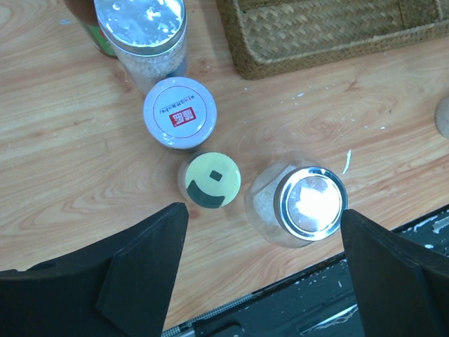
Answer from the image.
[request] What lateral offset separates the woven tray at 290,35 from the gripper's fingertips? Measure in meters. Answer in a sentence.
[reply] The TCP must translate sideways to align with the woven tray at 290,35, by 0.028 meters to the right.
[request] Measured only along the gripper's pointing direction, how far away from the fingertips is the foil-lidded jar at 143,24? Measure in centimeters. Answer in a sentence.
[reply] The gripper's remaining advance to be level with the foil-lidded jar at 143,24 is 11.7 centimeters.
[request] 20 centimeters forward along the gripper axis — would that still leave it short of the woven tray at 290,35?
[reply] Yes
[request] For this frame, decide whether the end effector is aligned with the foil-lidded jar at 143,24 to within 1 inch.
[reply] No
